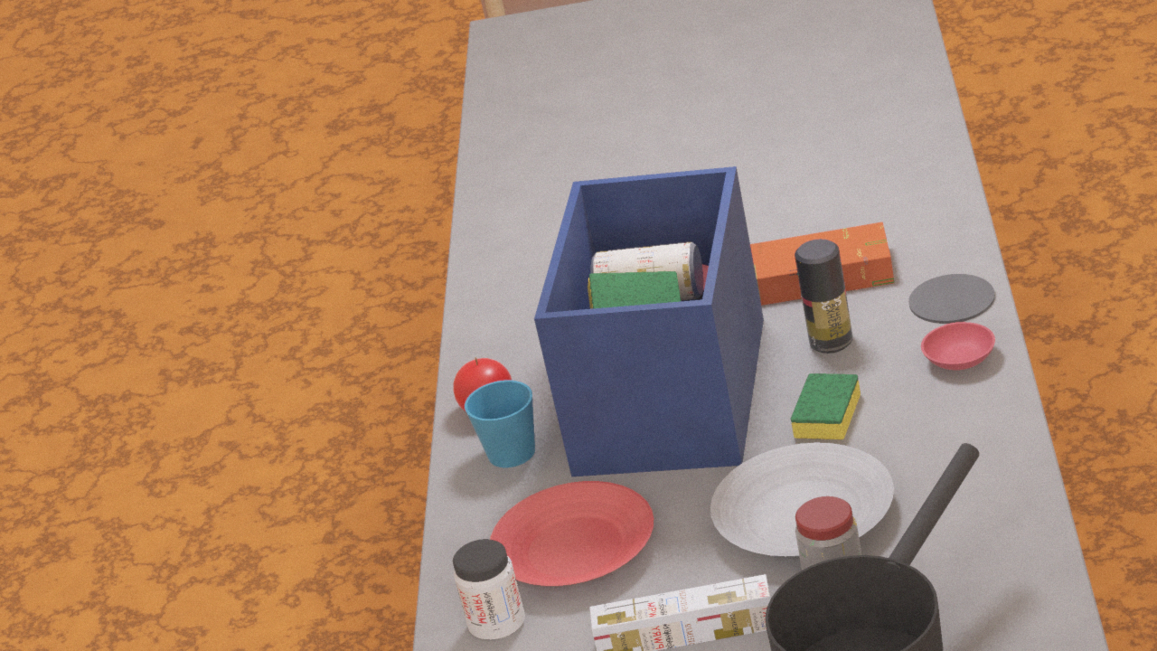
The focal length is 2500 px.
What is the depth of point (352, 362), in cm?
452.3
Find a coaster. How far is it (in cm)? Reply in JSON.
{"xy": [951, 298], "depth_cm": 304.1}
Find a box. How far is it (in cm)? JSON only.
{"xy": [682, 617], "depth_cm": 257.6}
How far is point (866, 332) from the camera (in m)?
3.02
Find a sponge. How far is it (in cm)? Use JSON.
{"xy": [825, 406], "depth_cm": 285.9}
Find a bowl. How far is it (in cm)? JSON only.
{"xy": [958, 345], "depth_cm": 295.3}
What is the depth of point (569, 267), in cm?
291.5
